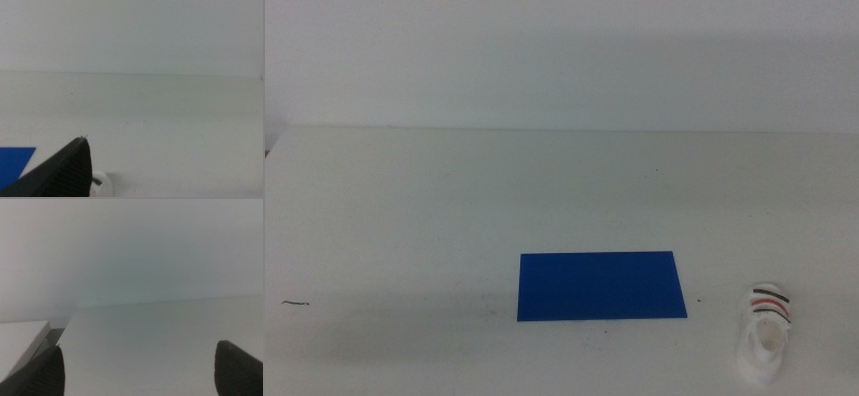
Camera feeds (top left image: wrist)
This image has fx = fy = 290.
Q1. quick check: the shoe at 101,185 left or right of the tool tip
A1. left

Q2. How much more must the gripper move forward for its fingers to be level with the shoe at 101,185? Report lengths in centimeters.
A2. 17.4 cm

